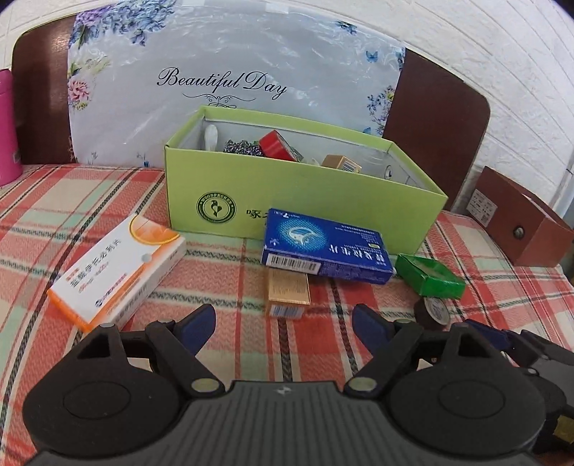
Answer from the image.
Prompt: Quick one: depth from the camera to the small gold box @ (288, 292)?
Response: 0.189 meters

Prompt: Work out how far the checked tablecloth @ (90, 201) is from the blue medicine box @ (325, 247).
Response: 0.268 meters

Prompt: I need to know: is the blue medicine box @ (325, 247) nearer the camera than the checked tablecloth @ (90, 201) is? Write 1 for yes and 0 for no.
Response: 1

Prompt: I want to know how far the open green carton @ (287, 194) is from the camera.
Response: 0.227 meters

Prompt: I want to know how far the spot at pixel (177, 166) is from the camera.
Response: 0.202 meters

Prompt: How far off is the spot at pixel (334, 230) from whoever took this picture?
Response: 0.229 meters

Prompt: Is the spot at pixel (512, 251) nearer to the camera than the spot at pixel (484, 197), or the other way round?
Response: the spot at pixel (512, 251)

